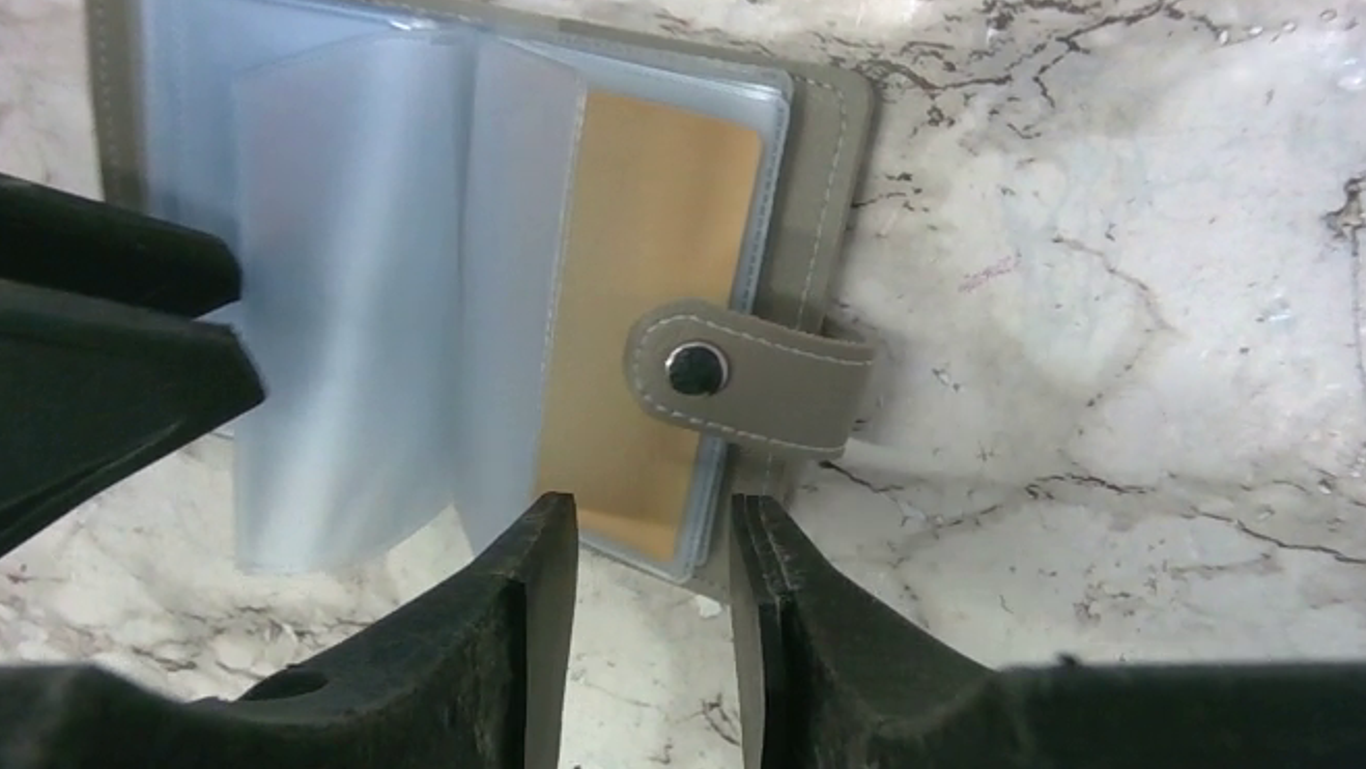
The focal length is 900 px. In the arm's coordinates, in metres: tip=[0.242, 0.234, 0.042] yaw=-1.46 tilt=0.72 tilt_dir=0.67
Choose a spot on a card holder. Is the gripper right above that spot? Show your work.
Card holder: pixel (486, 179)
Going straight down, the gripper lands at: (706, 471)
Error right in the picture: about -0.048 m
Error up in the picture: about 0.052 m
Picture right, in the arm's axes = (cos(yaw), sin(yaw)) = (cos(-1.46), sin(-1.46)) = (0.111, -0.994)
Picture up, in the arm's axes = (-sin(yaw), cos(yaw)) = (0.994, 0.111)
Move = error right * picture right + error up * picture up = -0.048 * (0.111, -0.994) + 0.052 * (0.994, 0.111) = (0.046, 0.053) m
New position = tip + move = (0.242, 0.234) + (0.046, 0.053) = (0.288, 0.287) m
Distance to move = sqrt(0.046^2 + 0.053^2) = 0.070 m
Lined up (within 0.02 m)? 0.070 >= 0.02, so no
